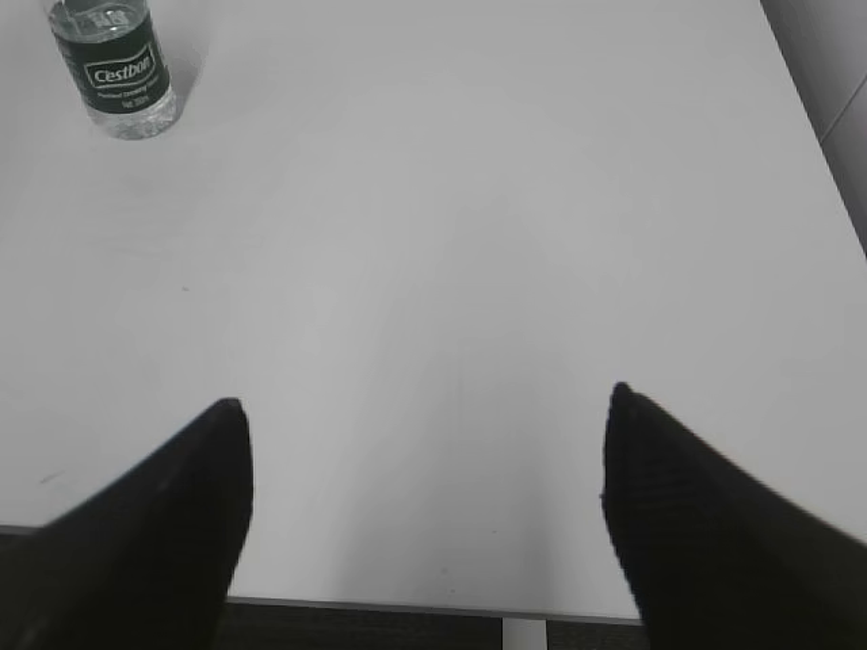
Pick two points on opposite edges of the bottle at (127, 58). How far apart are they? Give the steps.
True span ≈ 5.6 cm
Endpoints: (72, 77), (161, 48)
Span in the image = √((161 - 72)² + (77 - 48)²) = 94 px
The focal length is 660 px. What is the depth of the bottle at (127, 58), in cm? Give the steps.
Depth = focal length · true span / span in the image = 660 · 5.6 / 94 = 39.3 cm
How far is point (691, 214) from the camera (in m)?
0.454
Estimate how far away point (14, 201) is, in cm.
42.1
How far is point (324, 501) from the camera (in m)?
0.329
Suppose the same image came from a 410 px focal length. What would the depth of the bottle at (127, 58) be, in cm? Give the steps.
Depth = focal length · true span / span in the image = 410 · 5.6 / 94 = 24.4 cm
